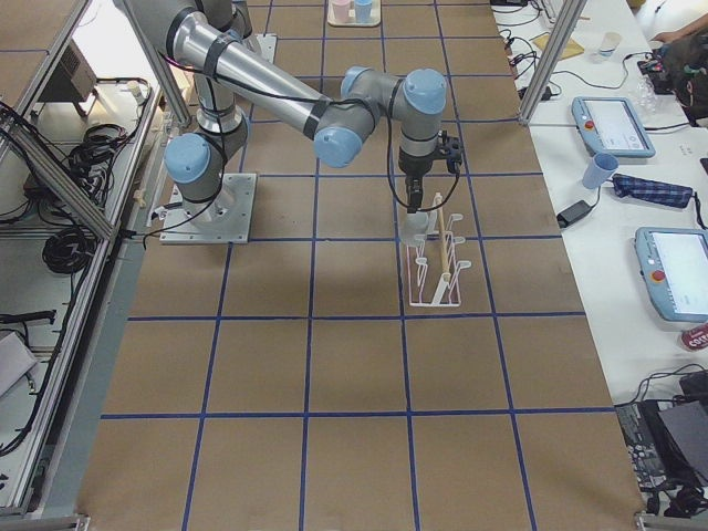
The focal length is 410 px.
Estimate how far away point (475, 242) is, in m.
1.169
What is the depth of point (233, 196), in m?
1.207
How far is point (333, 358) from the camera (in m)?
1.007
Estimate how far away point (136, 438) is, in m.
0.918
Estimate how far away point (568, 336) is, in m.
1.030
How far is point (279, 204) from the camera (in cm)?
124.7
